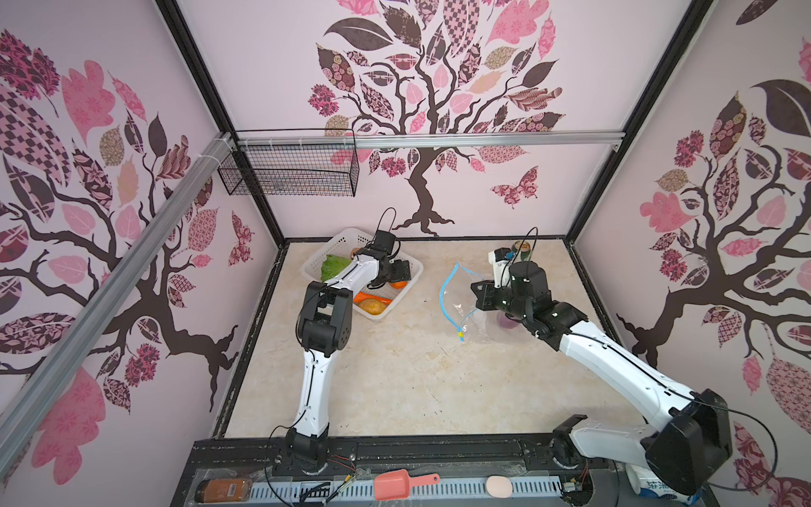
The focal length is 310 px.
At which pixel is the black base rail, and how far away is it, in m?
(444, 456), 0.773 m
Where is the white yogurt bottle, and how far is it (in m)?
(644, 482), 0.669 m
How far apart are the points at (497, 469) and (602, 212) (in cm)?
90.2
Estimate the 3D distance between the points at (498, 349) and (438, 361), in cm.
19.1
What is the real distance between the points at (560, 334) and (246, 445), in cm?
81.4
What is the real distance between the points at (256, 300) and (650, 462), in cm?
114.5
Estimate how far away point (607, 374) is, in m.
0.49
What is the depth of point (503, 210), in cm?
118.8
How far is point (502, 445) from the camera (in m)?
0.79
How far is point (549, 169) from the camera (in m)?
1.07
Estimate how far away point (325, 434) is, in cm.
68.4
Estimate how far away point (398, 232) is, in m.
1.26
